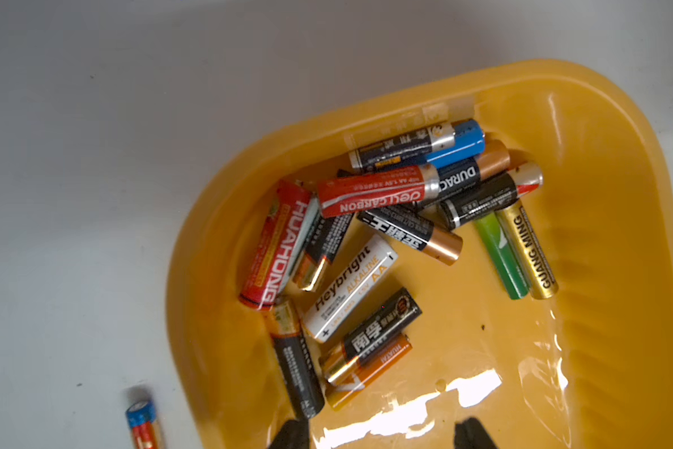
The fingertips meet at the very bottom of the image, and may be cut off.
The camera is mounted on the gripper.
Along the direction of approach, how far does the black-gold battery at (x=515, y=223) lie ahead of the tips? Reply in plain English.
The black-gold battery at (x=515, y=223) is 9.2 centimetres ahead.

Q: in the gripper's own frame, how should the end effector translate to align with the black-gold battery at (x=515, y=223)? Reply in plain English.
The offset is 6.0 centimetres to the right and 0.7 centimetres up.

